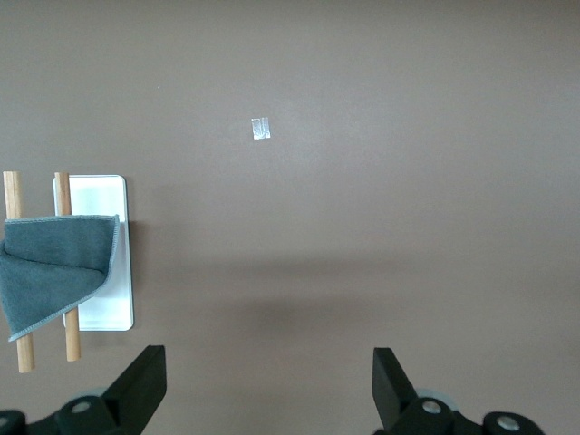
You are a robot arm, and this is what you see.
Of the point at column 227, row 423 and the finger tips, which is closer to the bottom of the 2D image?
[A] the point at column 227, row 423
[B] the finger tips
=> A
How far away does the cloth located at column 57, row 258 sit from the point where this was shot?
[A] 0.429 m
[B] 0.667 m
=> A
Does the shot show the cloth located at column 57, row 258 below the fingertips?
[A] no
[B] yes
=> A
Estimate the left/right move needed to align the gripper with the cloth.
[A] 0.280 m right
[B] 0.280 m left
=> B
